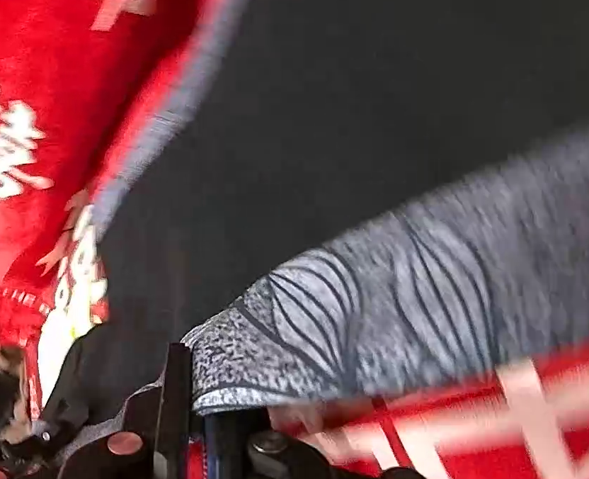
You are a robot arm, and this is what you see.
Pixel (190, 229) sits 347 millimeters from the camera.
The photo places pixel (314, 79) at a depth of 239 millimeters.
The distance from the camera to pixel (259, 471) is 76 millimeters.
